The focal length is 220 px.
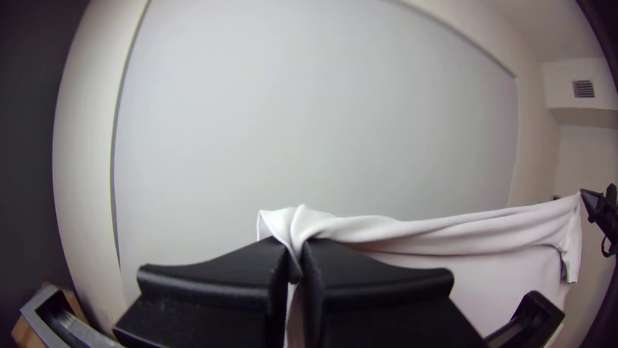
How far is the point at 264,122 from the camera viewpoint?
647 mm

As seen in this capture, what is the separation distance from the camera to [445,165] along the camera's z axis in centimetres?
68.9

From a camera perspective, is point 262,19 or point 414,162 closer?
point 262,19

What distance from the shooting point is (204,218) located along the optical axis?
0.690 meters

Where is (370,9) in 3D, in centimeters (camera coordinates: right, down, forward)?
(26.7, -58.8, 58.7)

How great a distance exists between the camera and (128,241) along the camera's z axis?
0.702 metres

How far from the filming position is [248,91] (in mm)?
631

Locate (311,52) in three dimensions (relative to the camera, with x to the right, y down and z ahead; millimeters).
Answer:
(51, -383, 611)

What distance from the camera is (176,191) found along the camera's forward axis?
674mm

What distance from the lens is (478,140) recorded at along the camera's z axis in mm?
675

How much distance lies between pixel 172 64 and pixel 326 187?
0.667 metres

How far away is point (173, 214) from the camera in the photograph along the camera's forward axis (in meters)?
0.686

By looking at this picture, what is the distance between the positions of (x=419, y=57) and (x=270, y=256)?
0.844m

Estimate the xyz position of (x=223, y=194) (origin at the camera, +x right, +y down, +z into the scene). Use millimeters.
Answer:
(-224, 56, 678)

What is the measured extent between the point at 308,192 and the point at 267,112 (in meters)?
0.272

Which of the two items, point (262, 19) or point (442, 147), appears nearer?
point (262, 19)

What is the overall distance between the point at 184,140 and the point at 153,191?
0.727 ft

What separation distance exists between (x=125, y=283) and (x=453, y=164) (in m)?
1.520

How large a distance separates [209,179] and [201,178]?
27mm

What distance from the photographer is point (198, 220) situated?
690 mm
